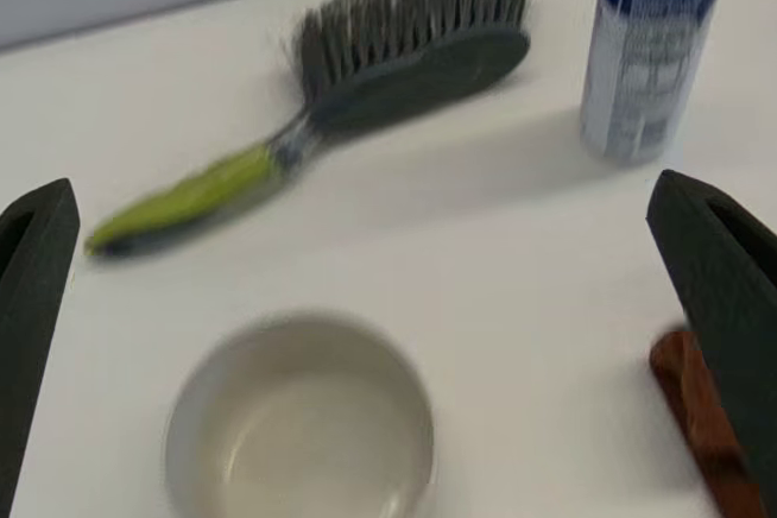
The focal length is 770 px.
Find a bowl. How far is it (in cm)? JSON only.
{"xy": [303, 453], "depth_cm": 35.6}
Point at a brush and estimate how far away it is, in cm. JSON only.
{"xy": [374, 79], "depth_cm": 42.5}
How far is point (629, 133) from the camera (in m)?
0.385
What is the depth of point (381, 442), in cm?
34.9
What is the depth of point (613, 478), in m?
0.328
